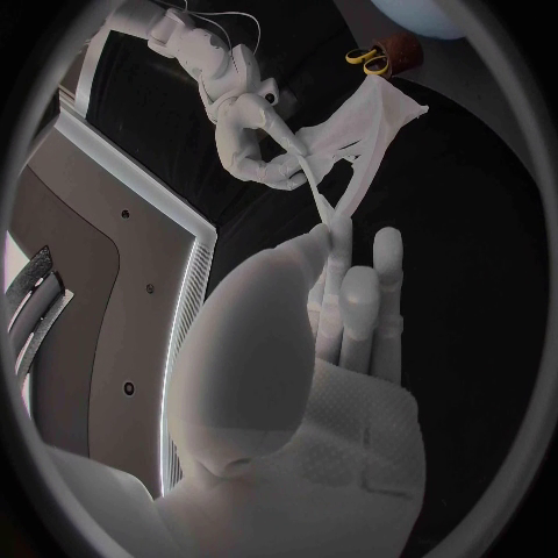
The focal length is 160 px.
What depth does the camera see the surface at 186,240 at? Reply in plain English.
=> The surface at 186,240 appears at a camera distance of 1274 millimetres.
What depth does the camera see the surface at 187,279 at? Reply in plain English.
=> The surface at 187,279 appears at a camera distance of 1199 millimetres.
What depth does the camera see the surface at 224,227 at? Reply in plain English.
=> The surface at 224,227 appears at a camera distance of 1479 millimetres.
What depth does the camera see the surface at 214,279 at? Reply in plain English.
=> The surface at 214,279 appears at a camera distance of 1262 millimetres.
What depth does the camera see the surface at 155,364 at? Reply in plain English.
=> The surface at 155,364 appears at a camera distance of 833 millimetres.
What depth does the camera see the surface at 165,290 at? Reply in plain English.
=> The surface at 165,290 appears at a camera distance of 1030 millimetres.
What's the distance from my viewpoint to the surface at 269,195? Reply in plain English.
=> The surface at 269,195 is at a depth of 1081 millimetres.
